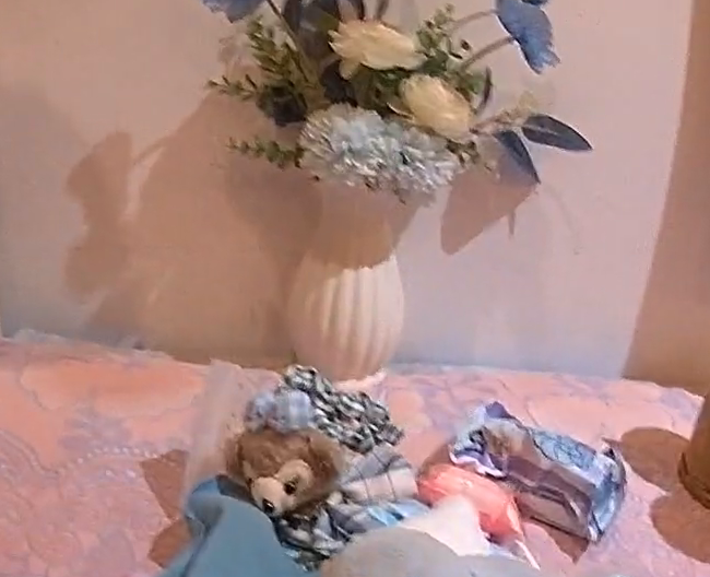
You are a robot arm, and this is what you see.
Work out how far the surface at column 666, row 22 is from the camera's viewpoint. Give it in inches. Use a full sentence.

From the lens, the surface at column 666, row 22 is about 21.1in away.

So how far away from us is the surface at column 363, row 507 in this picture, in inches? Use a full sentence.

The surface at column 363, row 507 appears at a camera distance of 12.7in.

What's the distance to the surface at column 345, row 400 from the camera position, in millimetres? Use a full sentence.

The distance between the lens and the surface at column 345, row 400 is 370mm.

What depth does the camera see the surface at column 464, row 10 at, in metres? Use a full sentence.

The surface at column 464, row 10 has a depth from the camera of 0.520m.

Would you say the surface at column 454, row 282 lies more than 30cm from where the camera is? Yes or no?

yes

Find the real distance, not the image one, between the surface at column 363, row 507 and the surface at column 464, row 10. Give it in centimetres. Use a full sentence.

The vector from the surface at column 363, row 507 to the surface at column 464, row 10 has a length of 40.4cm.

